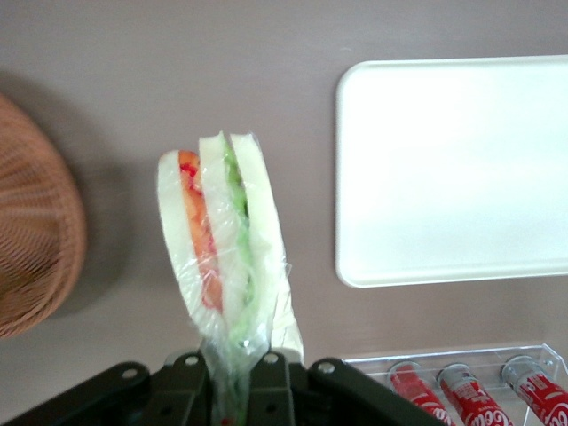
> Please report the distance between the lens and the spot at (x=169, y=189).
Roughly 13.1 centimeters
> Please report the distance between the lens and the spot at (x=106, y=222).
Roughly 40.2 centimeters
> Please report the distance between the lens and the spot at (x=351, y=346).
Roughly 47.8 centimeters
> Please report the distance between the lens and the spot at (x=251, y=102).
Roughly 37.1 centimeters
